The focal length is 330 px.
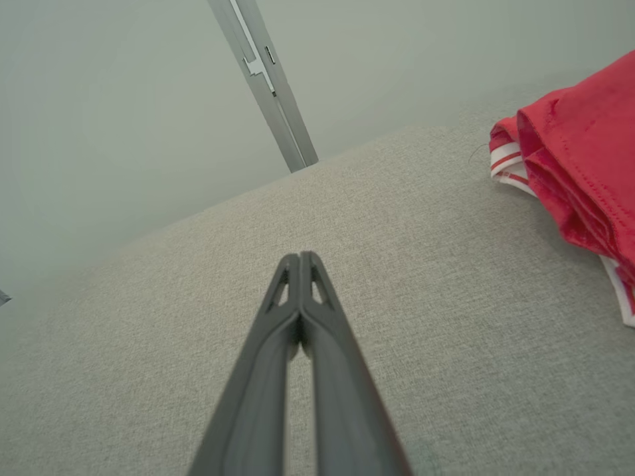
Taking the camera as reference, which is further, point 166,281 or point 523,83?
point 523,83

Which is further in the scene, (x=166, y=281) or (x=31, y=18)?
(x=31, y=18)

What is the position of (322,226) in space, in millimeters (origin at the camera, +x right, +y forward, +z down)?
(5, 321, -12)

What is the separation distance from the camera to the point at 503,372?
0.178 metres

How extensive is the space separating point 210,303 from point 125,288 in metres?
0.155

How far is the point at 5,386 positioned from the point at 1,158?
2.119ft

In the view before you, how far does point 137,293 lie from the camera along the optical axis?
351 millimetres

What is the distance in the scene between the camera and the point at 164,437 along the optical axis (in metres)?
0.210

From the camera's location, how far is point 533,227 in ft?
0.778

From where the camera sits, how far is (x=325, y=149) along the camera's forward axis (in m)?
0.773

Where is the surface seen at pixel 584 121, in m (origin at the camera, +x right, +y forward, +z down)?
(0.152, 0.195, -0.067)

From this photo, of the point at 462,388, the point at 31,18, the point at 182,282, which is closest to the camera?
the point at 462,388

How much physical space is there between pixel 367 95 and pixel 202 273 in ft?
1.844

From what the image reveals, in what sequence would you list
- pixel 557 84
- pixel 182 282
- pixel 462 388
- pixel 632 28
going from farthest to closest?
pixel 632 28 → pixel 557 84 → pixel 182 282 → pixel 462 388

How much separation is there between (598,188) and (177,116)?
0.718 meters

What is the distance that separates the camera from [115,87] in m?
0.636

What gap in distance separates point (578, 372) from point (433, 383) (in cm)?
6.8

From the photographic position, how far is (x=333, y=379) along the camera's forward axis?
66 mm

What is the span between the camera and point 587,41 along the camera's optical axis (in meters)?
0.705

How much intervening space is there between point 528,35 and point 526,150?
0.654 m

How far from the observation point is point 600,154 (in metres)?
0.186

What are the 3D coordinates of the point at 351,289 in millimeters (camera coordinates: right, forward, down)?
(25, 248, 38)

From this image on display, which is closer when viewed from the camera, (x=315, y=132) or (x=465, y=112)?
(x=465, y=112)
